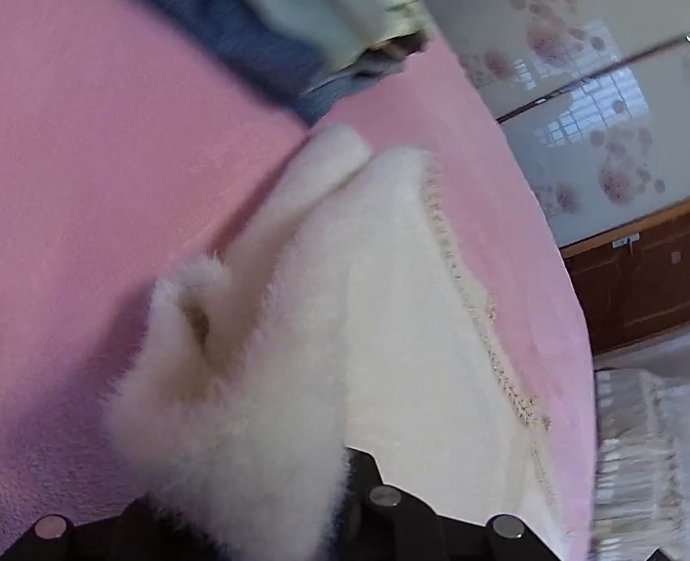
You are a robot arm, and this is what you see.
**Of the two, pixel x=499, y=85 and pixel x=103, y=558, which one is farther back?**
pixel x=499, y=85

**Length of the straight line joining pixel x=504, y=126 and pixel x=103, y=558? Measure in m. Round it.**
2.1

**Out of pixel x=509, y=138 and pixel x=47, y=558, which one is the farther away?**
pixel x=509, y=138

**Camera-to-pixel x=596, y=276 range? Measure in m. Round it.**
2.4

